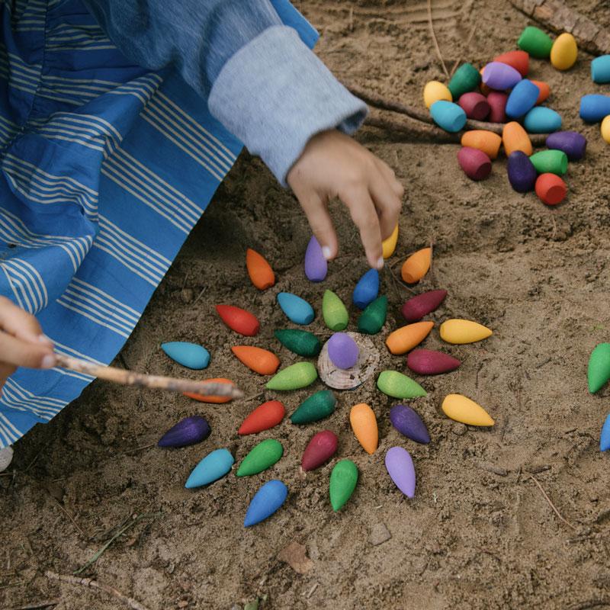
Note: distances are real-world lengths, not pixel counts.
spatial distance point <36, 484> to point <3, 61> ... 27.5 cm.
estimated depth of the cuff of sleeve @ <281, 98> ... 57.2 cm.
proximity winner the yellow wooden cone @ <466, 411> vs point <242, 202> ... The yellow wooden cone @ <466, 411>.
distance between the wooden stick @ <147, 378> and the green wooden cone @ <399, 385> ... 22.1 cm.
